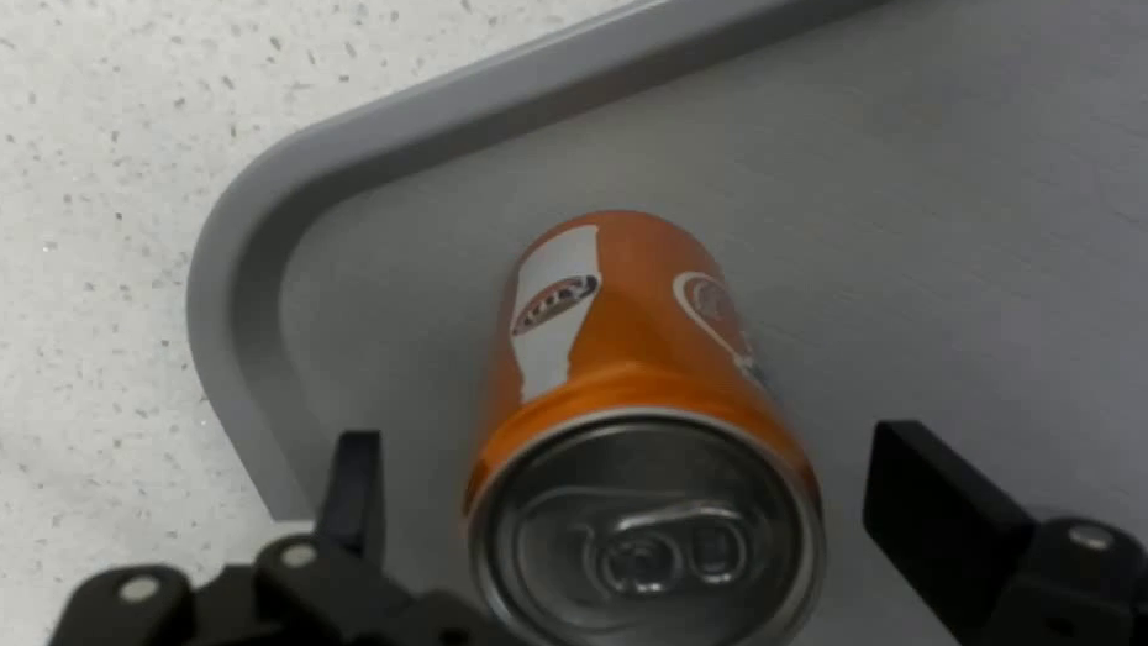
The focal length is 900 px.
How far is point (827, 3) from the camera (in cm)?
18.9
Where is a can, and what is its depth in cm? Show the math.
Pixel: (642, 498)
Opposite edges: (481, 447), (782, 422)
Apparent span = √((782 − 481)² + (447 − 422)²) = 302 px
Real span ≈ 4.5 cm
Depth = focal length × real span / apparent span = 900 × 4.5 / 302 = 13.4 cm
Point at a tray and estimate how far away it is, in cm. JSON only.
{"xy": [938, 162], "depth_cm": 20.7}
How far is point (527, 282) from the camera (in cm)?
19.9
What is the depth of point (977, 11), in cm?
19.4
